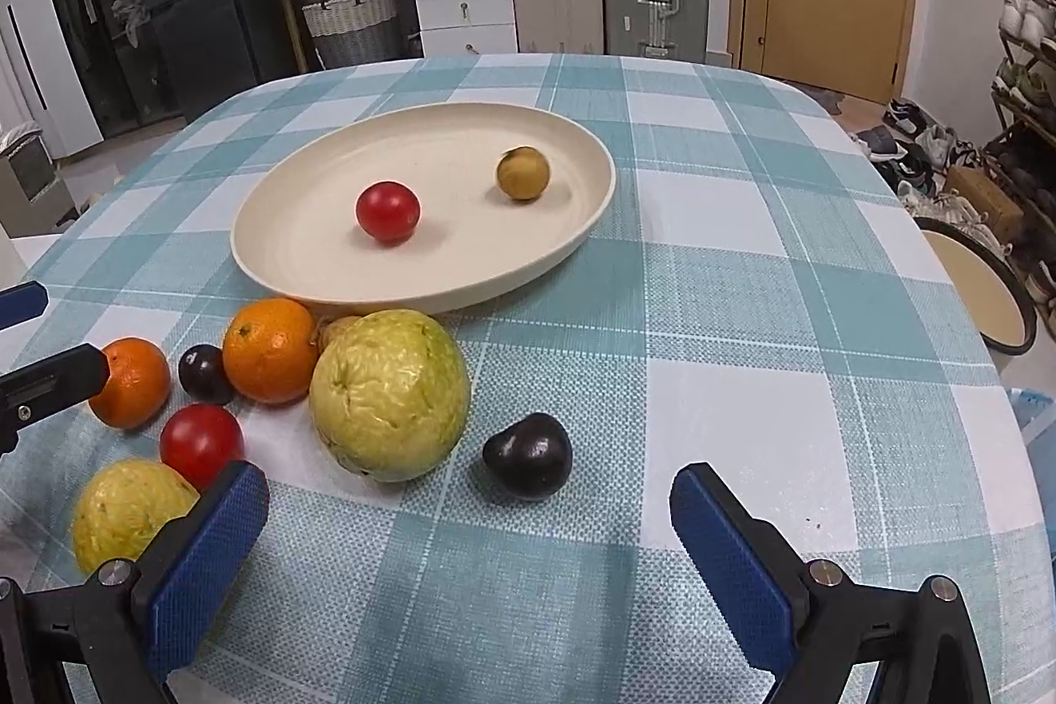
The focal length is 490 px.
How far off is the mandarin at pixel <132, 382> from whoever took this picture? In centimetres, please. Around 17.2 centimetres.
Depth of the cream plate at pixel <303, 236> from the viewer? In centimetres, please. Around 27.9 centimetres.
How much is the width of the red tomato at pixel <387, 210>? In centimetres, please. Around 3.4 centimetres.
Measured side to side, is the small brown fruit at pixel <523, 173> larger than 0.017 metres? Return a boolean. True
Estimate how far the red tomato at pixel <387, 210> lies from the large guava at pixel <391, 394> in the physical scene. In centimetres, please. Around 13.1 centimetres.
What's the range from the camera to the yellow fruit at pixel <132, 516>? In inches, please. Around 4.2 inches.
